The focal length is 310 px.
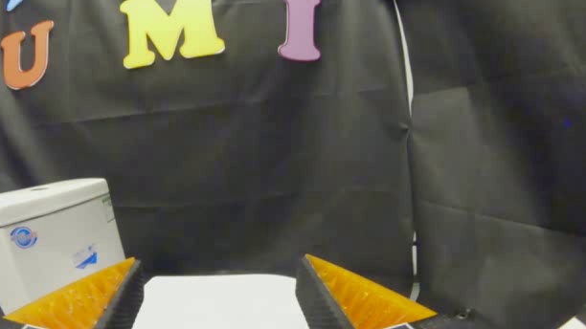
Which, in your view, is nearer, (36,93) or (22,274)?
(22,274)

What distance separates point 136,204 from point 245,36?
872mm

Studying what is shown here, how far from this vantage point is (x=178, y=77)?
3.331 ft

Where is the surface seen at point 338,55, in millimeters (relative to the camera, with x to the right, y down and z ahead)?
(182, -444, 1054)

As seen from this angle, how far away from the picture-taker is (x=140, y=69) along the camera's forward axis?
99.2 cm

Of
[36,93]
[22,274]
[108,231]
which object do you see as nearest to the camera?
[22,274]

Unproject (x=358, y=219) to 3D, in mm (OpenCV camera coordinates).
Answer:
(261, 244, 1166)

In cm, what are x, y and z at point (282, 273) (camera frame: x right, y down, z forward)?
(-2.2, 52.1, 122.2)

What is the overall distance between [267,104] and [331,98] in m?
0.235

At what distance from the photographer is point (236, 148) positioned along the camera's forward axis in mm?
1118

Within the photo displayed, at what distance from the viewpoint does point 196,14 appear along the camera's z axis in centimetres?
96.8

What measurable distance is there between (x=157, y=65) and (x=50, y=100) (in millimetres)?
519

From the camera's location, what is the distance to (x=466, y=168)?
0.739 metres

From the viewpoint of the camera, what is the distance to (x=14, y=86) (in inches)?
35.38

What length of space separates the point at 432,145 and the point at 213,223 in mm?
866

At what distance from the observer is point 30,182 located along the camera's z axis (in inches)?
38.68

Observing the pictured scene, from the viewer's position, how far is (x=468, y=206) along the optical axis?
735mm

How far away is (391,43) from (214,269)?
1.211 metres

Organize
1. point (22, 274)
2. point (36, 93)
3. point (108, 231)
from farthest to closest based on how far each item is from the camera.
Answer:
1. point (36, 93)
2. point (108, 231)
3. point (22, 274)

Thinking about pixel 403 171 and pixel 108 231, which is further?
pixel 403 171

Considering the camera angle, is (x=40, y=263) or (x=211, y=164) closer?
(x=40, y=263)

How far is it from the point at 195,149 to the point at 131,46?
526mm

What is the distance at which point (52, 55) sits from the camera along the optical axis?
923 millimetres
